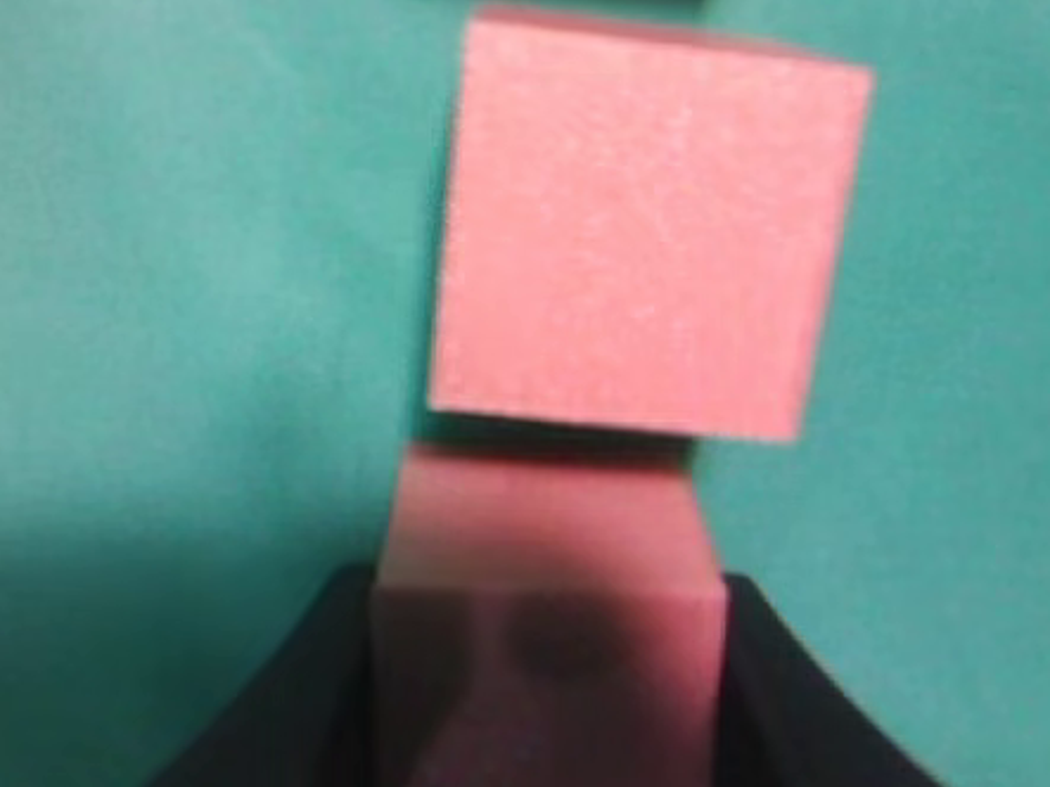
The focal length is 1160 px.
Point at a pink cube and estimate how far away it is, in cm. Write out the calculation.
Pixel: (652, 176)
Opposite edges: (450, 206), (838, 251)
Apparent size = sqrt((838 - 450)^2 + (251 - 206)^2) = 391 px
Actual size ≈ 3.1 cm
Distance = focal length * actual size / apparent size = 1160 * 3.1 / 391 = 9.2 cm
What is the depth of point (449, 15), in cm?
11.2
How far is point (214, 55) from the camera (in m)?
0.112
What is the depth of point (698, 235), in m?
0.091
